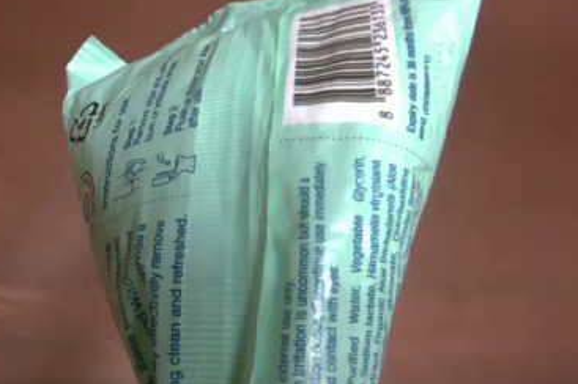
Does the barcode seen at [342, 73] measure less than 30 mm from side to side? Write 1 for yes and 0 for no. 1
